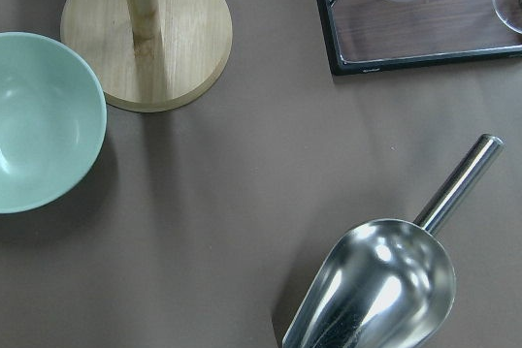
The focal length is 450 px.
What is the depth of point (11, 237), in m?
0.355
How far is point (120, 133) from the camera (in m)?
0.379
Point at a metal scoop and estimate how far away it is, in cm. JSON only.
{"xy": [380, 294], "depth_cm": 34.5}
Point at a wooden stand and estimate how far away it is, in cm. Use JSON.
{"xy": [147, 19], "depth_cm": 35.5}
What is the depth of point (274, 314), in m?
0.359
